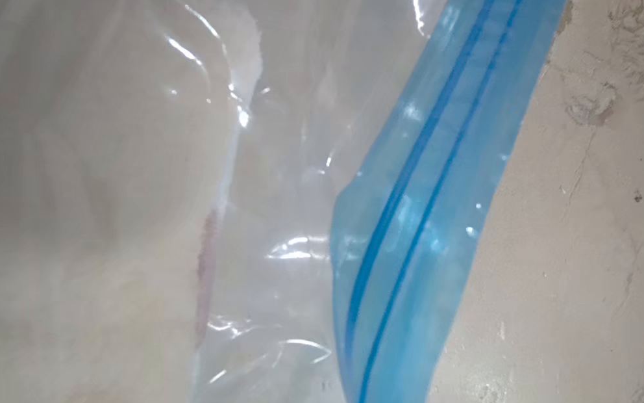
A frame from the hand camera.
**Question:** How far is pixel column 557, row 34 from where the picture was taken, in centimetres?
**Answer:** 24.7 centimetres.

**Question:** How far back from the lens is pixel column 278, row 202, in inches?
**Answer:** 8.0 inches.

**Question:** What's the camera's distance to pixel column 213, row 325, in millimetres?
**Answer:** 201 millimetres.

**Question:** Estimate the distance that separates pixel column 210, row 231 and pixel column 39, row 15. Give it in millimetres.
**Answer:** 91 millimetres.

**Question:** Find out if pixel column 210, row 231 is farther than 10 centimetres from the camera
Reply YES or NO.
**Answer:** YES.

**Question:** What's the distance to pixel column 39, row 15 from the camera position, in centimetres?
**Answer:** 17.3 centimetres.

